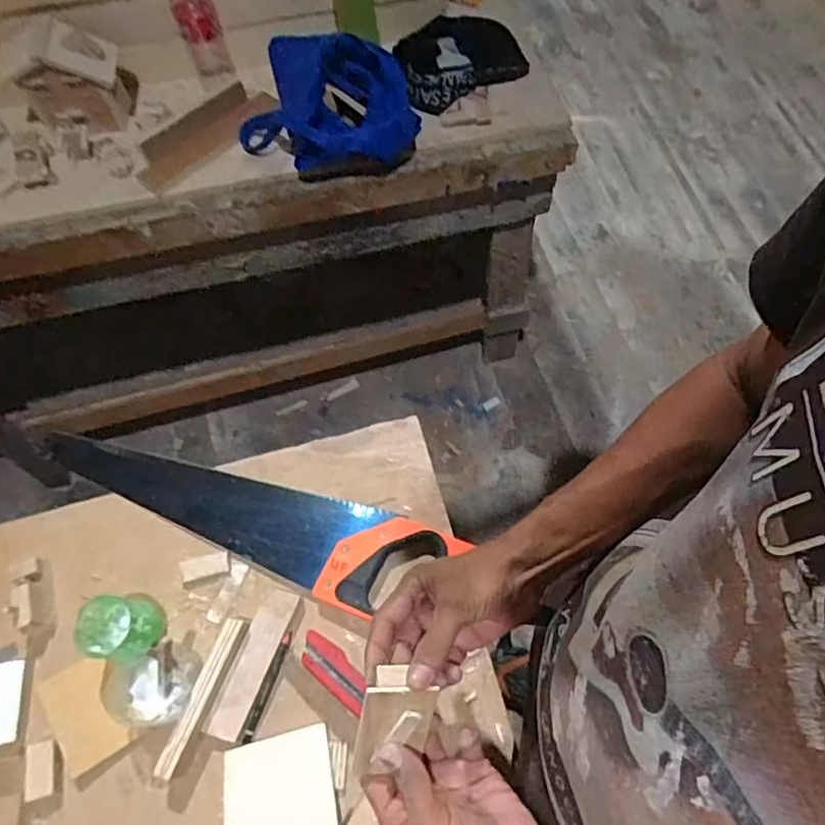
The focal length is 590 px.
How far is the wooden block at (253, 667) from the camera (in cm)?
58.5
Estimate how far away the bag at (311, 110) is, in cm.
91.3
